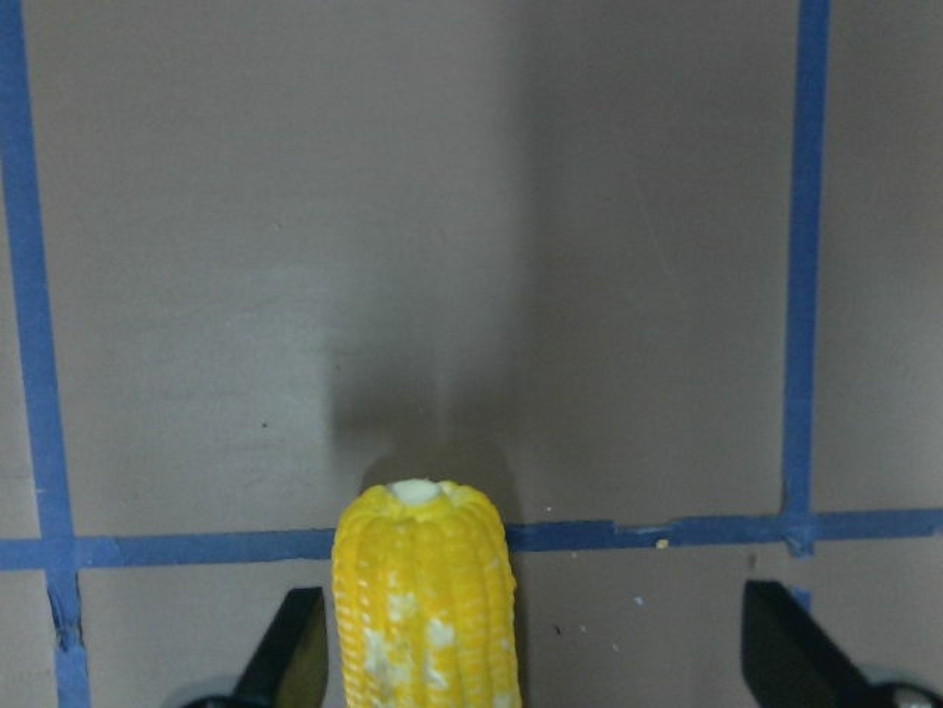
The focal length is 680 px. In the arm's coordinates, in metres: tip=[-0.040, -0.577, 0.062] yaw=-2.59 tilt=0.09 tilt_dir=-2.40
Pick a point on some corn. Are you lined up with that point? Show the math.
Corn: pixel (423, 581)
Spot straight below the gripper: (511, 552)
Gap right in the image ≈ -0.024 m
Gap up in the image ≈ -0.001 m
Image right, in the arm's axes = (cos(yaw), sin(yaw)) = (cos(-2.59), sin(-2.59)) = (-0.852, -0.524)
Image up, in the arm's axes = (-sin(yaw), cos(yaw)) = (0.524, -0.852)
Move = gap right · image right + gap up · image up = -0.024 · (-0.852, -0.524) + (-0.001) · (0.524, -0.852) = (0.020, 0.013) m
Goal = tip + move = (-0.040, -0.577) + (0.020, 0.013) = (-0.020, -0.564) m
Length of the move = √(0.020² + 0.013²) = 0.024 m
Lined up (within 0.02 m)? 0.024 ≥ 0.02, so no
